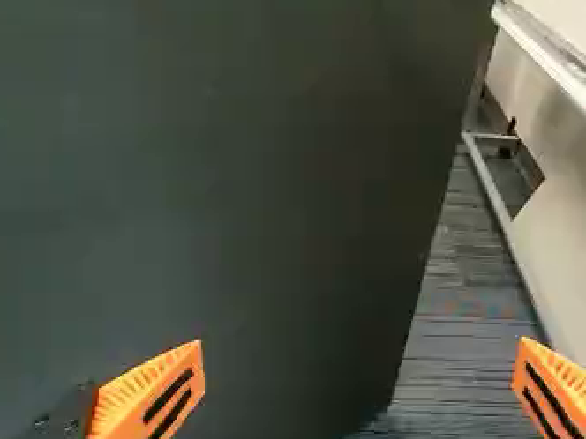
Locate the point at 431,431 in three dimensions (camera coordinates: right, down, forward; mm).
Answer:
(344, 529, 981)

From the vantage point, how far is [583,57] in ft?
3.373

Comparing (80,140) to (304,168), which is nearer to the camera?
(80,140)

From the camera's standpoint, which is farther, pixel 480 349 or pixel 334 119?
pixel 480 349

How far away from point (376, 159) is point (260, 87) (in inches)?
7.61

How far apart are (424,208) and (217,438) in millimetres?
495

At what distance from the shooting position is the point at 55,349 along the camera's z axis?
0.429m

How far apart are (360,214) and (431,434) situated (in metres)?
0.717

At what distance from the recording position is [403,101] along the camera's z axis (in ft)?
1.660

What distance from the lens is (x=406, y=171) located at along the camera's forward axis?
22.80 inches

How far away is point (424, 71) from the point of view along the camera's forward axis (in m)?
0.498

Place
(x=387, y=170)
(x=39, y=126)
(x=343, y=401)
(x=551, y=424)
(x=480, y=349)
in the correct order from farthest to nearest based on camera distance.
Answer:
(x=480, y=349) > (x=343, y=401) > (x=387, y=170) > (x=39, y=126) > (x=551, y=424)

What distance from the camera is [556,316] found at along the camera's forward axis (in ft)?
3.988

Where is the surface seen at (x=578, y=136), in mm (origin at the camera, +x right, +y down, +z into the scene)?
(885, -261, 1236)

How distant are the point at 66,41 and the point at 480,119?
223.7 cm

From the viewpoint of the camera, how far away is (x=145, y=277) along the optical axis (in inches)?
17.39

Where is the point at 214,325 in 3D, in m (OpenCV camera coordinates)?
(-0.097, 0.133, 0.532)

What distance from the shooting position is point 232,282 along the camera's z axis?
51.0 centimetres

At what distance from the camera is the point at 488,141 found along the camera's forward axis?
2028mm

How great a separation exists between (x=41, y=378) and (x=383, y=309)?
1.718 feet

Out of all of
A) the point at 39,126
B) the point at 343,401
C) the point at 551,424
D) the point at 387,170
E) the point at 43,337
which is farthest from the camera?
the point at 343,401

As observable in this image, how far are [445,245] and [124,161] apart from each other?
1.366 metres

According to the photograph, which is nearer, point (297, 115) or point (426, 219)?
point (297, 115)
